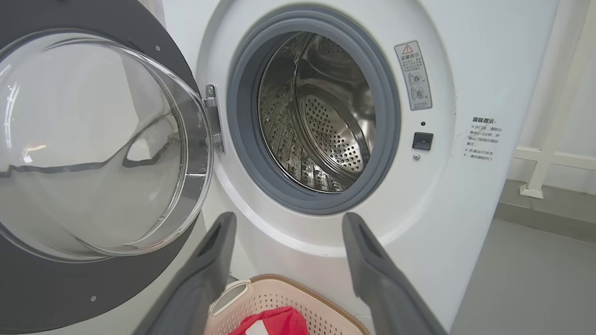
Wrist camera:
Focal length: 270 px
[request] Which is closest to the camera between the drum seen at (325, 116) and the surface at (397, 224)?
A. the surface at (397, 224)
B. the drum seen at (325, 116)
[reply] A.
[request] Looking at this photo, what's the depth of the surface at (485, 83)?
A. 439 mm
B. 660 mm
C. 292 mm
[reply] C.
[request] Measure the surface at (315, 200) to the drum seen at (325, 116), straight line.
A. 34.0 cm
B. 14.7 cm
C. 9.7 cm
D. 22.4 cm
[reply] A.
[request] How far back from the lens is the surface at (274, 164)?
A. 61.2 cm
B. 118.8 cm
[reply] A.
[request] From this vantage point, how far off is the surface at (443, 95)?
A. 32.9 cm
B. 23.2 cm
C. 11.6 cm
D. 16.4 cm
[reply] A.
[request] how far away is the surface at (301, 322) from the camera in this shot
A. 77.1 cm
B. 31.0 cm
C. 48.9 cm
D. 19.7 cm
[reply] C.
